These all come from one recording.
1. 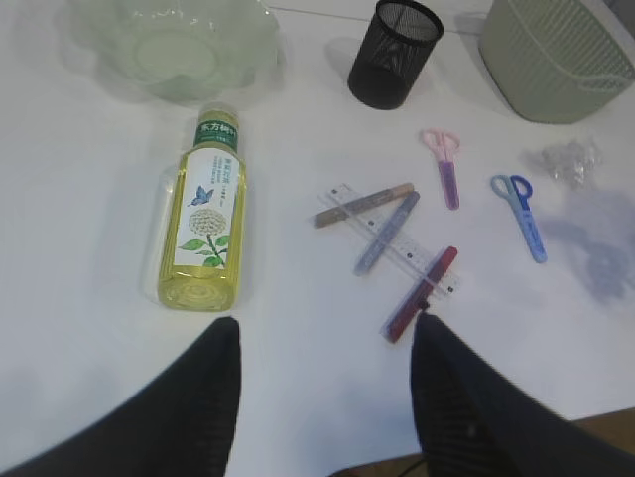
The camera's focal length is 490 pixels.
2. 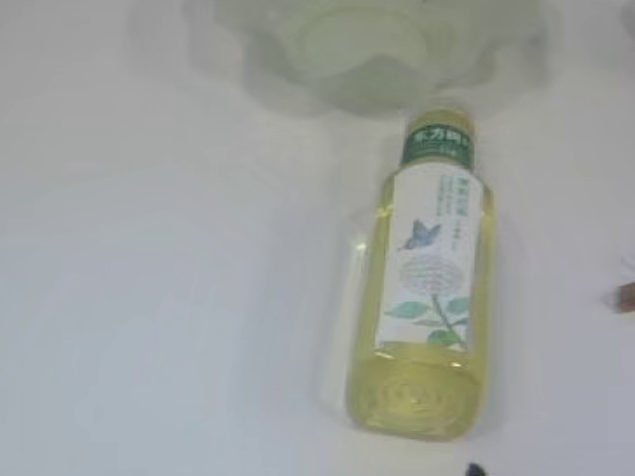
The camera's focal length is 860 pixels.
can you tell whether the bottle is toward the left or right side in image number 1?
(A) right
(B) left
B
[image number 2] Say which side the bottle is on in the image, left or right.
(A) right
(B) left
A
